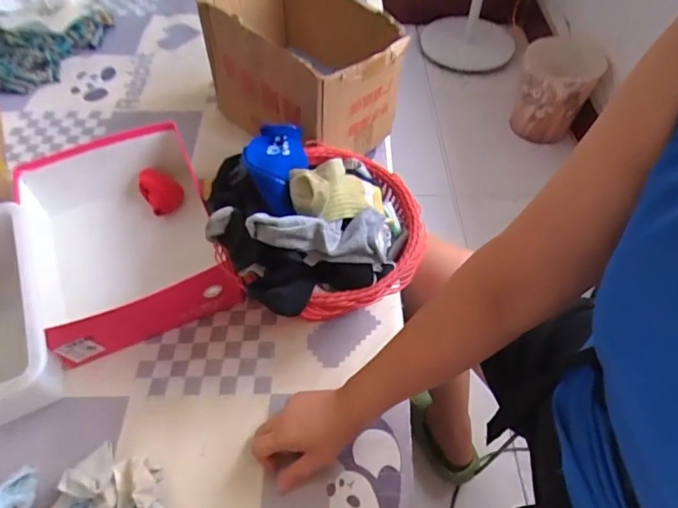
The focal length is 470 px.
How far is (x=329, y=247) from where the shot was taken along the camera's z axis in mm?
554

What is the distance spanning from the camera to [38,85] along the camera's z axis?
0.955 m

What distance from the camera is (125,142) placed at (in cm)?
72.9

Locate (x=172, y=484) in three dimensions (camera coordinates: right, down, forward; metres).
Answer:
(-0.187, 0.259, 0.531)

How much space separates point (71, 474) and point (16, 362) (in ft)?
0.701

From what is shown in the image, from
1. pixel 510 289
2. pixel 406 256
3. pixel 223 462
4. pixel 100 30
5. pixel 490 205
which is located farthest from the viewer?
pixel 490 205

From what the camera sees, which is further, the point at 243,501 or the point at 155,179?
the point at 155,179

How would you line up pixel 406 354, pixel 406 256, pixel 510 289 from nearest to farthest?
1. pixel 510 289
2. pixel 406 354
3. pixel 406 256

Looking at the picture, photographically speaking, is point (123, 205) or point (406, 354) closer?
point (406, 354)

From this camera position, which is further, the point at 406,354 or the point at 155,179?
the point at 155,179

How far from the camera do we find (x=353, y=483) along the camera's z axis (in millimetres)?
528

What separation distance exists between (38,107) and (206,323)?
2.015ft

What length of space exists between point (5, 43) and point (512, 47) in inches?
66.22

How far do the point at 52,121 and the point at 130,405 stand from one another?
2.027ft

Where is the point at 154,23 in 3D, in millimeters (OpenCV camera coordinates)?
(-421, -526, 1077)

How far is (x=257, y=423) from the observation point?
0.572 meters

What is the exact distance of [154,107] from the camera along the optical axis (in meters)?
0.933

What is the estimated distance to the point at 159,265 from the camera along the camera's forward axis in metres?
0.733

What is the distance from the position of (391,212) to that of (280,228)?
0.779 ft

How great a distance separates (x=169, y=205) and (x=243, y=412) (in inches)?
13.69

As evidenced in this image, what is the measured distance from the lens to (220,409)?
0.579 metres

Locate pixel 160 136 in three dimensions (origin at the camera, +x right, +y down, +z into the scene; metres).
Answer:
(-0.278, -0.184, 0.738)

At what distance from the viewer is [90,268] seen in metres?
0.722
